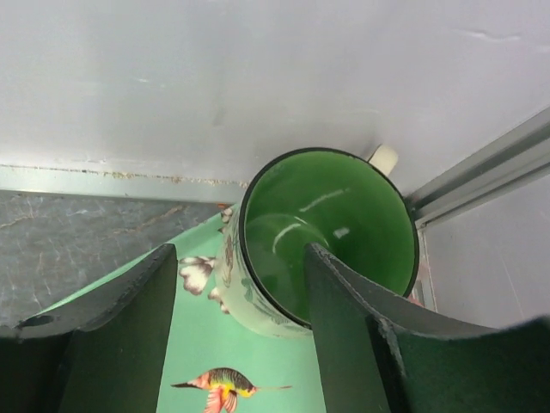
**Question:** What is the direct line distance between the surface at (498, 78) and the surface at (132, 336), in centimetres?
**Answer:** 23.4

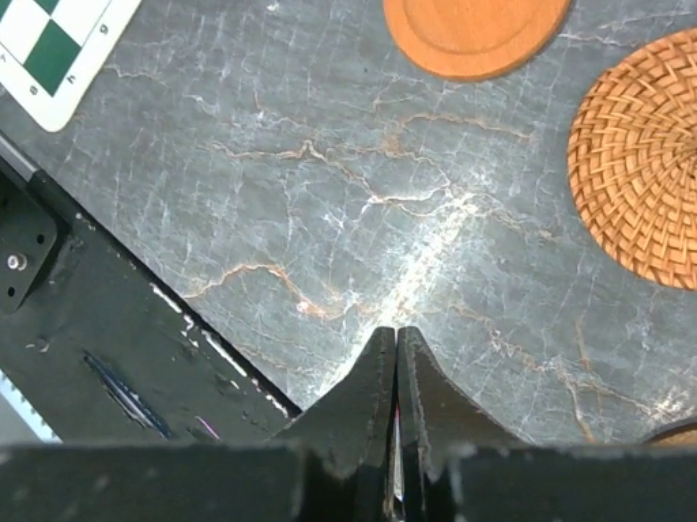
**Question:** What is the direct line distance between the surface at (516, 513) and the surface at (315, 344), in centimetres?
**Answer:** 27.4

